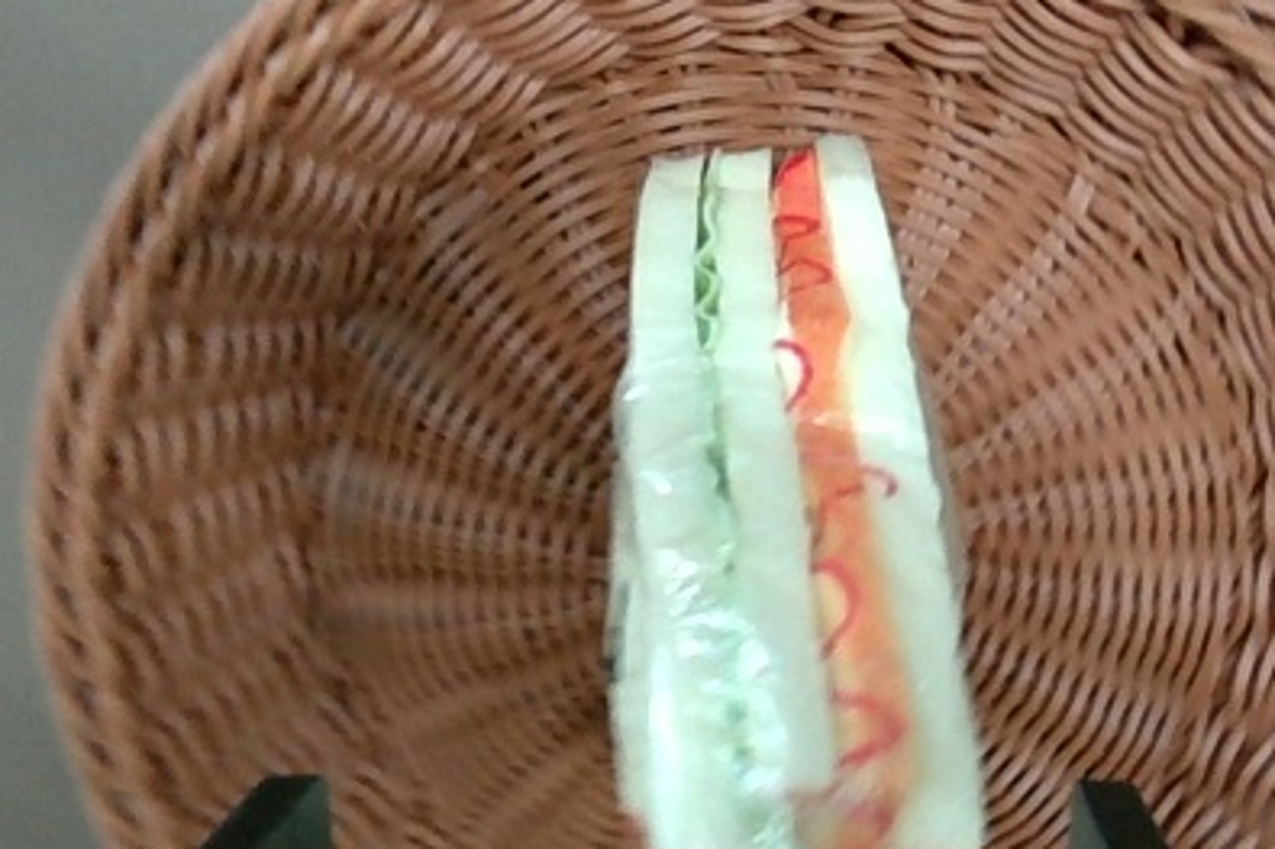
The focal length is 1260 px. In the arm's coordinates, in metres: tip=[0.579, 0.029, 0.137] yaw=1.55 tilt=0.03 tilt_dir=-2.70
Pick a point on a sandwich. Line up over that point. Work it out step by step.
Sandwich: at (779, 579)
Spot straight below the gripper: (718, 752)
Offset right in the picture ≈ 0.009 m
Offset up in the picture ≈ 0.019 m
Picture right, in the arm's axes = (cos(yaw), sin(yaw)) = (cos(1.55), sin(1.55)) = (0.021, 1.000)
Picture up, in the arm's axes = (-sin(yaw), cos(yaw)) = (-1.000, 0.021)
Move = offset right · picture right + offset up · picture up = 0.009 · (0.021, 1.000) + 0.019 · (-1.000, 0.021) = (-0.019, 0.009) m
Goal = tip + move = (0.579, 0.029) + (-0.019, 0.009) = (0.560, 0.038) m
Distance to move = √((-0.019)² + 0.009²) = 0.021 m
Lined up to begin with (within 0.02 m)? 0.021 ≥ 0.02, so no
